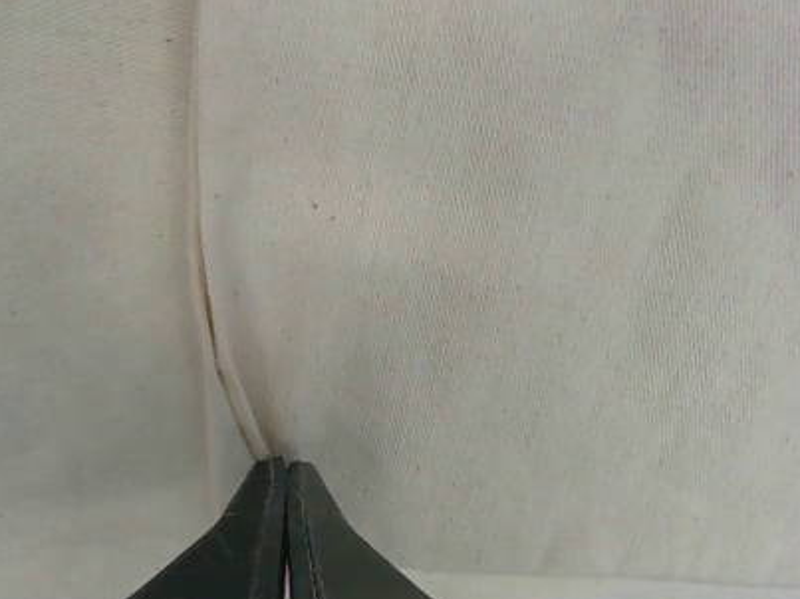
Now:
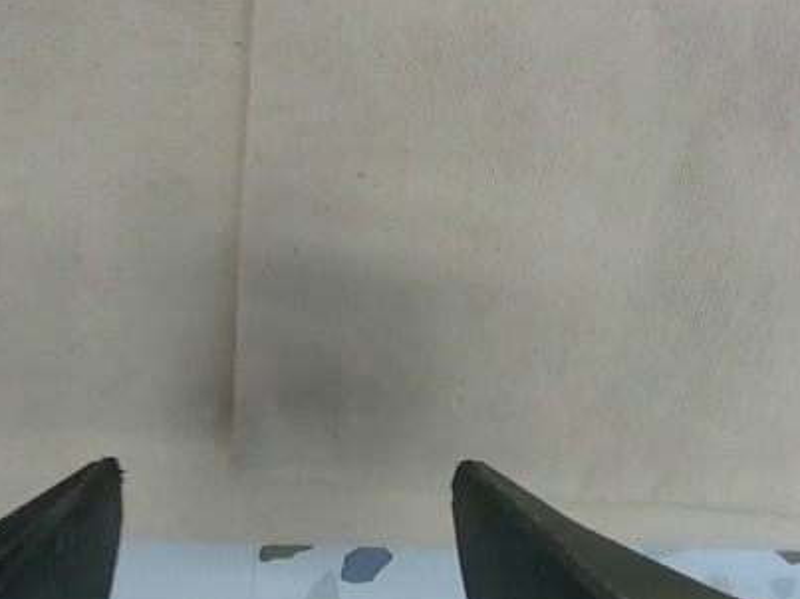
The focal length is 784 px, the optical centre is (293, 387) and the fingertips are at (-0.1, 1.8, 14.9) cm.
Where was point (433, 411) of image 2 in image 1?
[387, 479]
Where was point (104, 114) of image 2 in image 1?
out of view
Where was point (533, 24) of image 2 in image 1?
[523, 41]
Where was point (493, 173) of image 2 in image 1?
[468, 211]
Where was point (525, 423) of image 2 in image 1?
[486, 491]
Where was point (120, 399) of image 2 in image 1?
[14, 467]
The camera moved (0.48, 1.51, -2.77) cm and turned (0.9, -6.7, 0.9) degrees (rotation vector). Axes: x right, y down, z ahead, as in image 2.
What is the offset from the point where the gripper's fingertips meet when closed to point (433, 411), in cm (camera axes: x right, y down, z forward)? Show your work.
Match in image 1: (387, 479)
Lens distortion: small
With the camera's turn undone = (387, 479) rotated by (-0.9, 6.7, -0.9) degrees = (484, 491)
Shift in y = 491 - 411 = 80 px
Pixels from centre = 491 - 387 = 104 px
Depth = (focal length · move down - pixels from centre · move ahead) / shift = (784 · 1.51 - 104 · (-2.77)) / 80 = (1183.84 - (-288.08)) / 80 = 1471.92 / 80 = 18.4 cm
Right of the camera = (x - centre x) · depth / focal length = (433 - 293) · 18.4 / 784 = 3.3 cm
Down from the camera = (y - centre y) · depth / focal length = (411 - 387) · 18.4 / 784 = 0.6 cm
Offset = (right, down, depth) - fingertips = (3.3, 0.6, 18.4) - (-0.1, 1.8, 14.9) = (3.4, -1.2, 3.5) cm
Between the fingers? no
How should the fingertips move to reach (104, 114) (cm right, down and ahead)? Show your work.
Match in image 1: out of view, so can't triangulate
Estimated depth ≈ 15.3 cm
Right of the camera = (x - centre x) · depth / focal length = (104 - 293) · 15.3 / 784 = -3.7 cm
Down from the camera = (y - centre y) · depth / focal length = (114 - 387) · 15.3 / 784 = -5.3 cm
Offset = (right, down, depth) - fingertips = (-3.7, -5.3, 15.3) - (-0.1, 1.8, 14.9) = (-3.6, -7.1, 0.4) cm
Between the fingers? no
